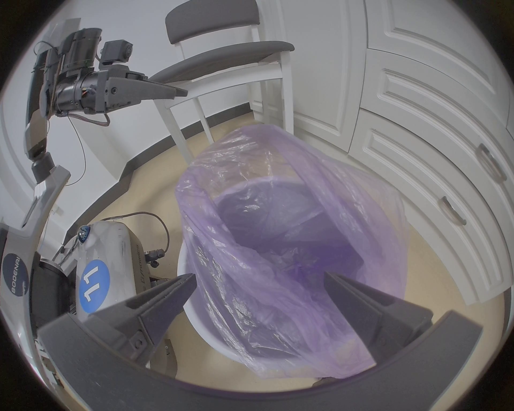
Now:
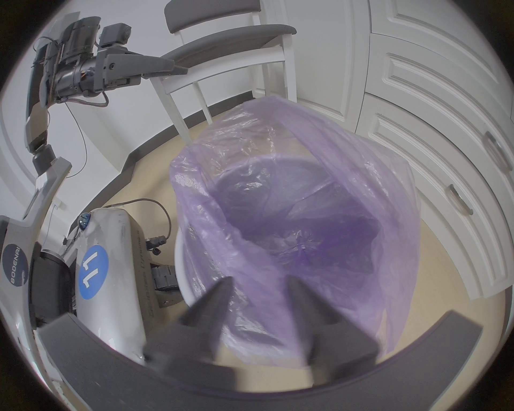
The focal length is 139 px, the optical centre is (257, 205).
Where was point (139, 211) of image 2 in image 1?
[137, 223]
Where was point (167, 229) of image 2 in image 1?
[165, 242]
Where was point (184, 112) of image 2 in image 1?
[182, 124]
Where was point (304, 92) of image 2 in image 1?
[301, 106]
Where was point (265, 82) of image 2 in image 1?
[262, 95]
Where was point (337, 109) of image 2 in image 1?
[332, 124]
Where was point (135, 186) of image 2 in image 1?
[133, 195]
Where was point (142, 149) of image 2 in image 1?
[140, 157]
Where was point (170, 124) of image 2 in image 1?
[168, 135]
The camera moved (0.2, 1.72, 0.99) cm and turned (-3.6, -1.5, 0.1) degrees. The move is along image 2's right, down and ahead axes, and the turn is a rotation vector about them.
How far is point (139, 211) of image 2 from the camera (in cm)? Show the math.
In image 1: (137, 223)
Lens distortion: too large to triangulate
Estimated depth ~ 53.8 cm
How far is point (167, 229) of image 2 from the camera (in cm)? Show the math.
In image 1: (165, 242)
Lens distortion: too large to triangulate
Estimated depth ~ 44.9 cm
